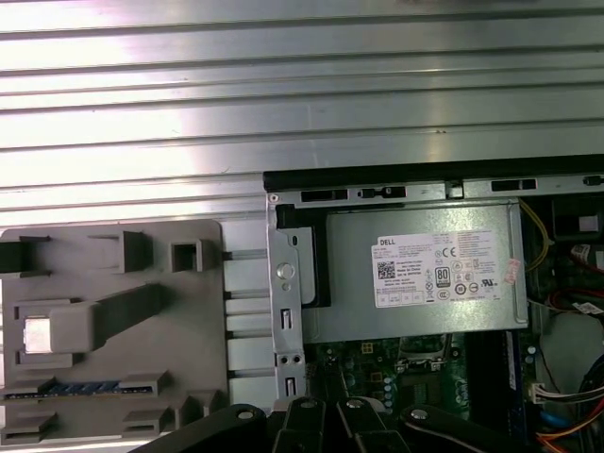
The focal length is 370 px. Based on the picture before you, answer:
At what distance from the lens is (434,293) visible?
0.736 ft

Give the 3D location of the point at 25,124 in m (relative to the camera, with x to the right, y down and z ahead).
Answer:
(-0.285, -0.110, 0.381)

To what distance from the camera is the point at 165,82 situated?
385 millimetres

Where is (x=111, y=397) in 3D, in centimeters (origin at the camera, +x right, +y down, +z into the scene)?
(-18.7, 16.4, 36.3)

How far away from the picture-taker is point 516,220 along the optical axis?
0.743ft

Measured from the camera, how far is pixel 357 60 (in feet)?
1.282

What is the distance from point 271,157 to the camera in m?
0.385

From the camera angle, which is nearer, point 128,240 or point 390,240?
point 390,240

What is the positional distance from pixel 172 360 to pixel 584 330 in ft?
1.371

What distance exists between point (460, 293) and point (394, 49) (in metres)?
0.284

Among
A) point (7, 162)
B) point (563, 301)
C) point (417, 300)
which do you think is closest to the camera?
point (417, 300)

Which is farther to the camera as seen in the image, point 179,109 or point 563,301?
point 179,109

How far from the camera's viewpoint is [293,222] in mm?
212

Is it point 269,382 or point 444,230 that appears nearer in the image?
point 444,230

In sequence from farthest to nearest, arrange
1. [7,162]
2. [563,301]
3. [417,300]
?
1. [7,162]
2. [563,301]
3. [417,300]

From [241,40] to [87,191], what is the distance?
0.732 feet

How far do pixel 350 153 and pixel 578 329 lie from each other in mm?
294

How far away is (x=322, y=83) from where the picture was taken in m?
0.389

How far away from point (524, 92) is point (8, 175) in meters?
0.547

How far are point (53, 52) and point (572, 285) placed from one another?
57.7 cm

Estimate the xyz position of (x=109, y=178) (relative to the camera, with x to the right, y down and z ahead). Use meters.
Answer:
(-0.198, -0.054, 0.381)

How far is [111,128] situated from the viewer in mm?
382

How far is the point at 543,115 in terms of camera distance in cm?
39.3
